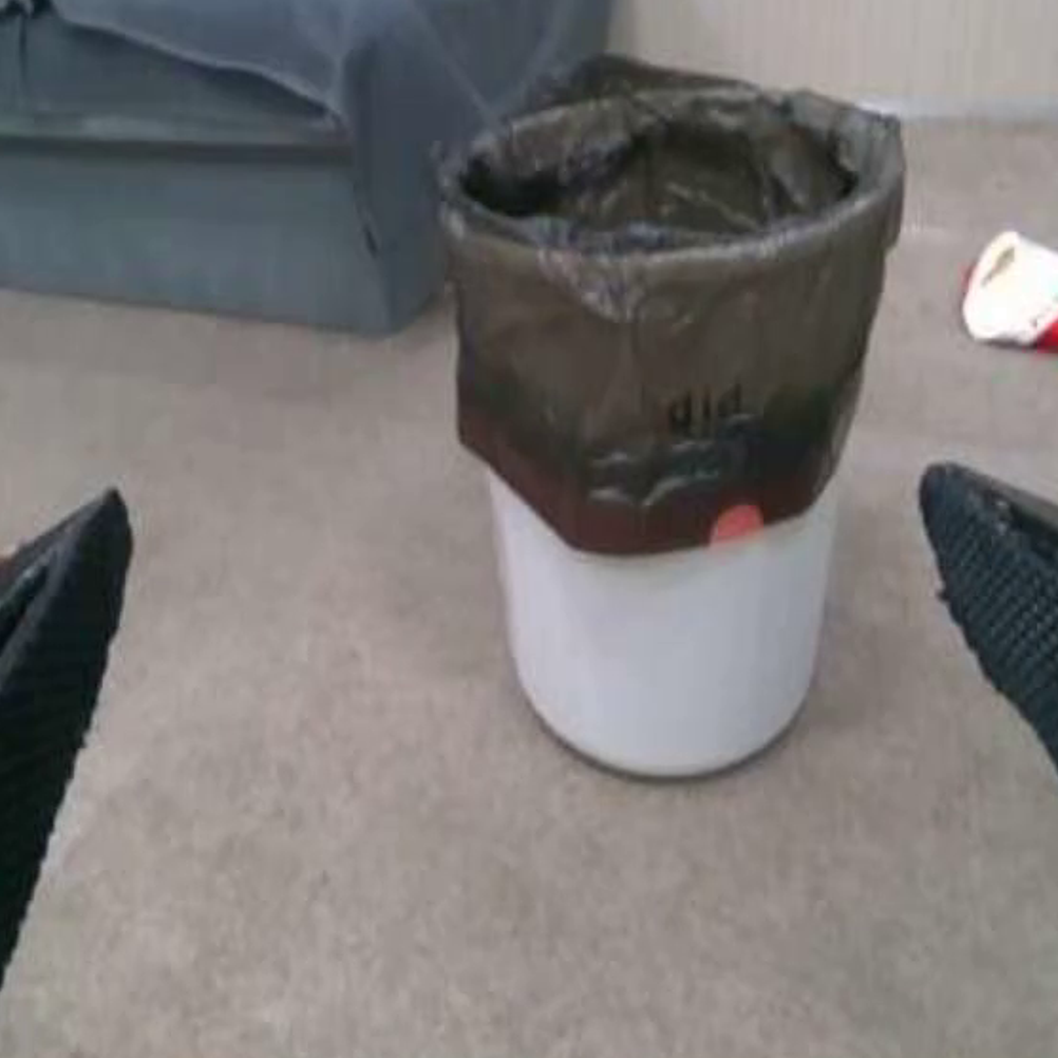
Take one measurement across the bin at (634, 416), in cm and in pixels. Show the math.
Actual size ≈ 20.4 cm
Endpoints: (458, 384), (839, 454)
Size in pixels = √((839 - 458)² + (454 - 384)²) = 387 px
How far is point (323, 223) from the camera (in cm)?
107.8
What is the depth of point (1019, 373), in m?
0.864
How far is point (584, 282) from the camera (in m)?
0.432
